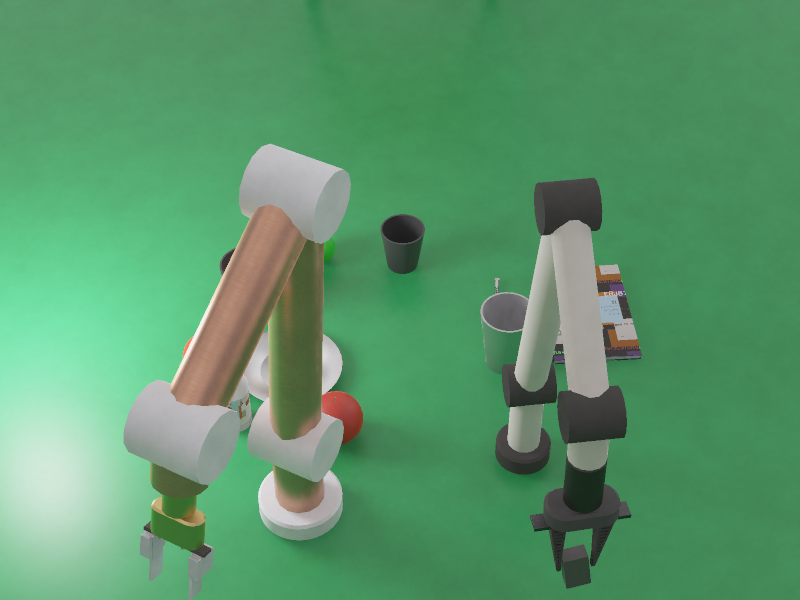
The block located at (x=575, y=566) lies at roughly 188 centimetres from the camera.
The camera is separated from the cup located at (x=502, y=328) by 235 centimetres.
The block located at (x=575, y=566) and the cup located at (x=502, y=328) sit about 56 centimetres from each other.
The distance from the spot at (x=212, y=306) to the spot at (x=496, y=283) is 85 centimetres.
